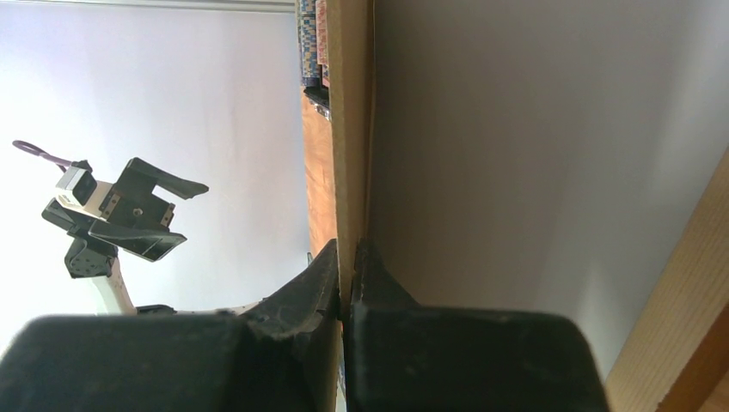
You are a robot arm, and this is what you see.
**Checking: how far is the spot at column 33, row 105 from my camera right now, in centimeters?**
Approximately 91.1 centimeters.

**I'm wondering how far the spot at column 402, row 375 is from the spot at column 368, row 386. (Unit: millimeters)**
Approximately 3 millimeters.

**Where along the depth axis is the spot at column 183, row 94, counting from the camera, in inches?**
Approximately 39.1 inches.

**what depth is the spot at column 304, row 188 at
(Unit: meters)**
Approximately 1.138 meters.

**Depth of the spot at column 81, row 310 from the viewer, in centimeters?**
Approximately 105.4 centimeters.

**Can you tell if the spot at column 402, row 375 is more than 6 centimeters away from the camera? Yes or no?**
No.

